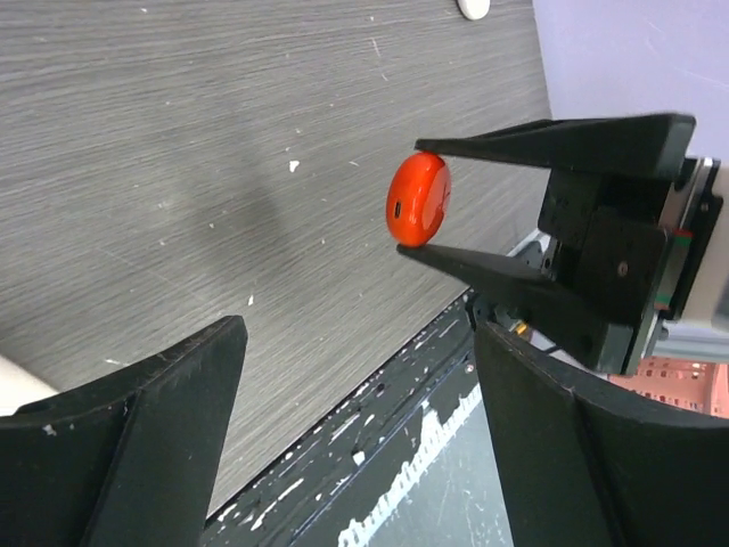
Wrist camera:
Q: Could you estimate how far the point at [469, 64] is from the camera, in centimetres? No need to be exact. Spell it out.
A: Fifty-two centimetres
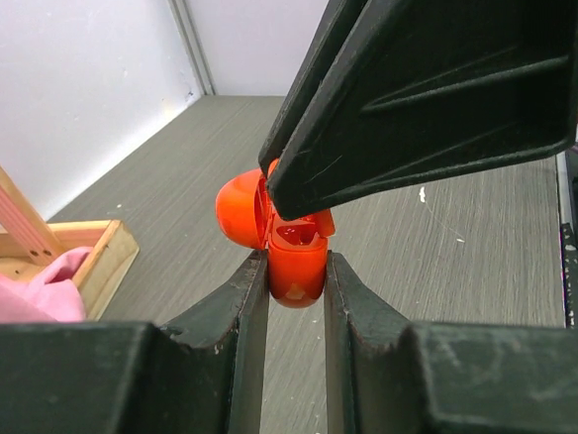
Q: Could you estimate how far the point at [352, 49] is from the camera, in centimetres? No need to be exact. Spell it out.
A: Nine centimetres
